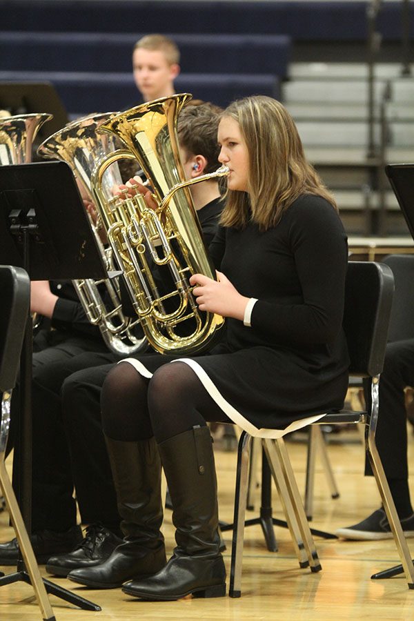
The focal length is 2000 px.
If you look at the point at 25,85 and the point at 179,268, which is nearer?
the point at 179,268

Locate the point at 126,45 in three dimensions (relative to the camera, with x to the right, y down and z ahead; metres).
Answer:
(-0.63, -2.08, 15.70)

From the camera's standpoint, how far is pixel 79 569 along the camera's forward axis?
5250 millimetres

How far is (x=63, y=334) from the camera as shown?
6613mm

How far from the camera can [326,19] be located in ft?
53.2

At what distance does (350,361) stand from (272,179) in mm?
665

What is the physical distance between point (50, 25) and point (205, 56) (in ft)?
6.24

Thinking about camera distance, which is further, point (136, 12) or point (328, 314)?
point (136, 12)

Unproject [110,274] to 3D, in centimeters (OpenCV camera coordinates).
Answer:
(-26, -10, 537)

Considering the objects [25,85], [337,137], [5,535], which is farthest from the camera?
[337,137]

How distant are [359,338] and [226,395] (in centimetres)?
67

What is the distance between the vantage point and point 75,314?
20.8 feet

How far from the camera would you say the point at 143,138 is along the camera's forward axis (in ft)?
17.0

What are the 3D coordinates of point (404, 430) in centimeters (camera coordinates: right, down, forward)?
(63, 38, 636)

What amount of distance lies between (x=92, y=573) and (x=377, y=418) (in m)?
1.28

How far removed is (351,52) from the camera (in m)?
16.4

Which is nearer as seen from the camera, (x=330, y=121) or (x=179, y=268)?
(x=179, y=268)

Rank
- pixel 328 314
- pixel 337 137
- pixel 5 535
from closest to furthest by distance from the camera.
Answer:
pixel 328 314
pixel 5 535
pixel 337 137

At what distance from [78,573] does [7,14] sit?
12.3 metres

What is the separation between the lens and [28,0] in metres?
17.1

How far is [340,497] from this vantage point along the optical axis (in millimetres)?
7551

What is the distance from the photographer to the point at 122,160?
20.9 feet

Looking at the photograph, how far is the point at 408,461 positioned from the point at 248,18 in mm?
8463
